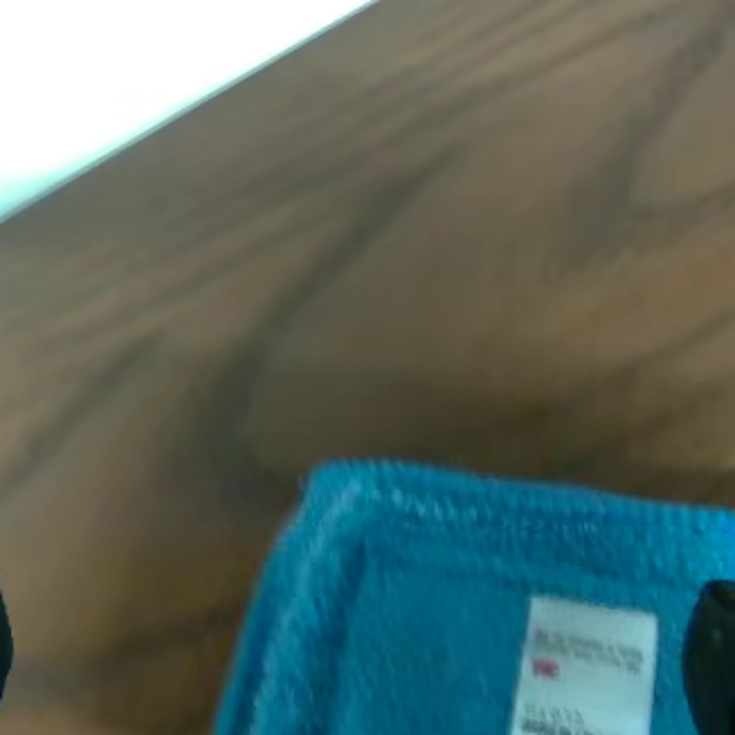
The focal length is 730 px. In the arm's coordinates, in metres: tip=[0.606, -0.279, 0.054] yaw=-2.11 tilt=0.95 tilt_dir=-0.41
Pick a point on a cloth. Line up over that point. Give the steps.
Cloth: at (423, 605)
Spot straight below the gripper: (377, 653)
Error right in the picture ≈ 0.009 m
Error up in the picture ≈ 0.008 m
Picture right, in the arm's axes = (cos(yaw), sin(yaw)) = (cos(-2.11), sin(-2.11)) = (-0.513, -0.858)
Picture up, in the arm's axes = (-sin(yaw), cos(yaw)) = (0.858, -0.513)
Move = error right × picture right + error up × picture up = 0.009 × (-0.513, -0.858) + 0.008 × (0.858, -0.513) = (0.002, -0.012) m
Target = tip + move = (0.606, -0.279) + (0.002, -0.012) = (0.608, -0.291) m
Distance to move = √(0.002² + (-0.012)²) = 0.012 m
Lined up before the move (within 0.02 m)? 0.012 < 0.02, so yes
